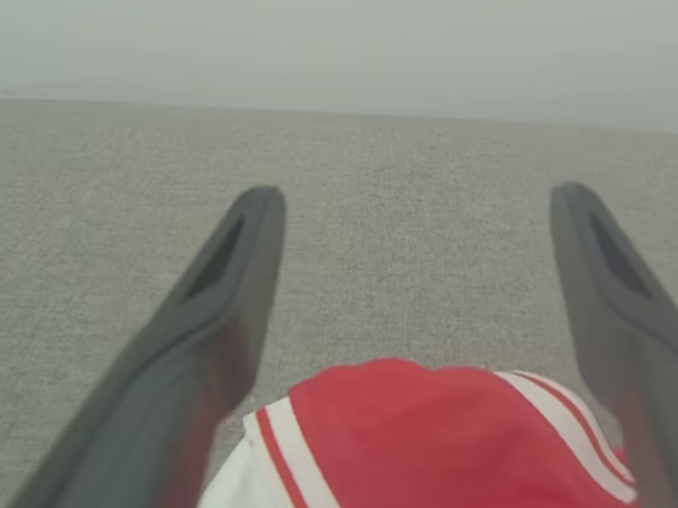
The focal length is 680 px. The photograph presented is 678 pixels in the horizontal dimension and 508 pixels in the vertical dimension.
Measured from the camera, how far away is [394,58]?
0.649 metres

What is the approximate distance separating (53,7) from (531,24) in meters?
0.456

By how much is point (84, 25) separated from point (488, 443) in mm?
597

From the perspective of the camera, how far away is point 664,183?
40.5 cm

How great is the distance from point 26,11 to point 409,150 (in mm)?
436

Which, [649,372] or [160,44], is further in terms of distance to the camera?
[160,44]

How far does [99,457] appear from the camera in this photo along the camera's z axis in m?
0.070

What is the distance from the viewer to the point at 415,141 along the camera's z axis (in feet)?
1.474

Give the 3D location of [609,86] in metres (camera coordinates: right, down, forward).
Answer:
(0.277, -0.172, 0.649)

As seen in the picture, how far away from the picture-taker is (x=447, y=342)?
0.984 ft

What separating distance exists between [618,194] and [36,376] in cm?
31.5

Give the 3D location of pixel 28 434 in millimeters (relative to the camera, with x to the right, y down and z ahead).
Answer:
(-111, 64, 270)

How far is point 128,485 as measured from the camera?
0.225 ft

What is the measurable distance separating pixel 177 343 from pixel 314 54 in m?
0.611

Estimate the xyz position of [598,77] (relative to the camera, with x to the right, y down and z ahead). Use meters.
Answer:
(0.264, -0.179, 0.644)

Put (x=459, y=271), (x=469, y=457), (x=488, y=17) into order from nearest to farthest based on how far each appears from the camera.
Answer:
(x=469, y=457), (x=459, y=271), (x=488, y=17)

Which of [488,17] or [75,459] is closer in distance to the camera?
[75,459]

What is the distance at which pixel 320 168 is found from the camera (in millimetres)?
413

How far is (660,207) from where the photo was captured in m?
0.382

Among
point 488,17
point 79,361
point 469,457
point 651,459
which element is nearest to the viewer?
point 651,459

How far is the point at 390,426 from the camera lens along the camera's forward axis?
0.733 ft

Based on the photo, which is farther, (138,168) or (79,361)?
(138,168)
